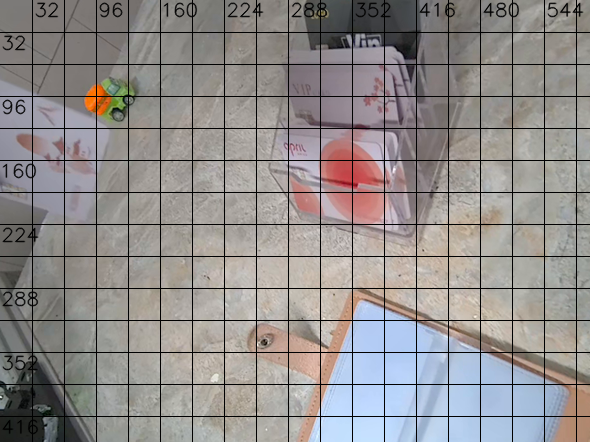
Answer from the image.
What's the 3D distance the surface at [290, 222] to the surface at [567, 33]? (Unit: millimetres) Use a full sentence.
The Euclidean distance from the surface at [290, 222] to the surface at [567, 33] measures 224 mm.
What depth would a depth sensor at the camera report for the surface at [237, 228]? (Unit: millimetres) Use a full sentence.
From where the picture was taken, the surface at [237, 228] is about 394 mm away.
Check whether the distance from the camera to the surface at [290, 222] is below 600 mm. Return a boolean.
true
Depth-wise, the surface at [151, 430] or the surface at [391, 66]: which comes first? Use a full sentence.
Looking at the surface at [151, 430] and the surface at [391, 66], the camera sits closer to the surface at [391, 66].
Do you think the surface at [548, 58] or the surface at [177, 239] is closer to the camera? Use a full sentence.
The nearer to the camera, of the surface at [548, 58] and the surface at [177, 239], is the surface at [548, 58].
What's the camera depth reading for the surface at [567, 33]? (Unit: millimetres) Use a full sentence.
The surface at [567, 33] lies at roughly 248 mm from the camera.
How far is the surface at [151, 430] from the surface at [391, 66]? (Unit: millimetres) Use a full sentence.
The vector from the surface at [151, 430] to the surface at [391, 66] has a length of 341 mm.
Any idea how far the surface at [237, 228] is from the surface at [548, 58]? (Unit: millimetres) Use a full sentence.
The segment joining the surface at [237, 228] and the surface at [548, 58] has a length of 268 mm.
